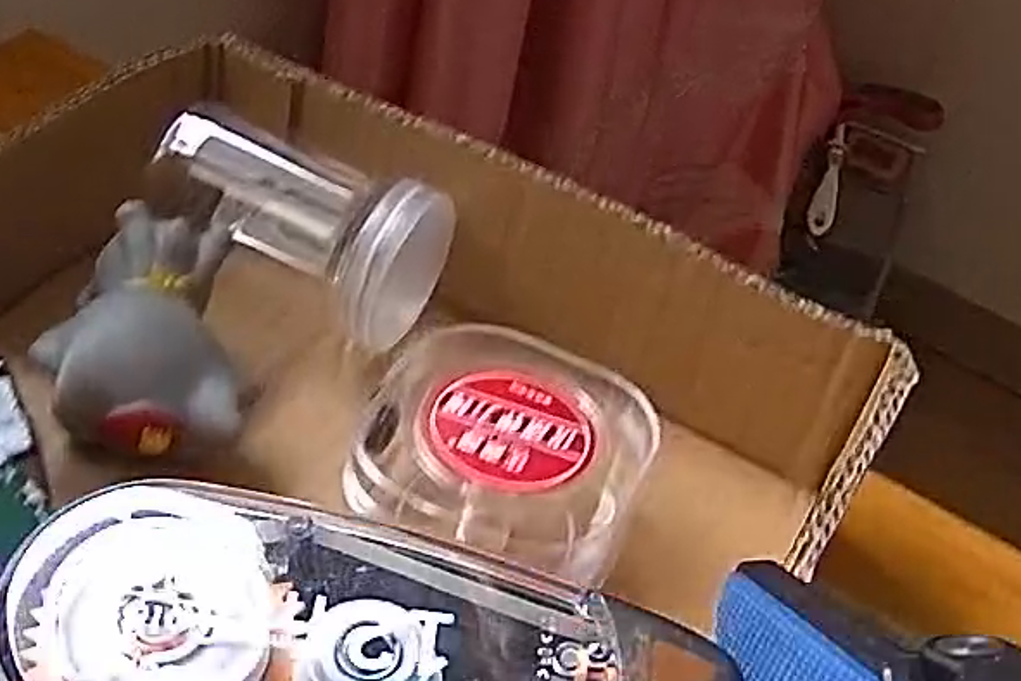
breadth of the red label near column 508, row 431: 2 inches
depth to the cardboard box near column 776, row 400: 15 inches
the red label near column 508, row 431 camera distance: 13 inches
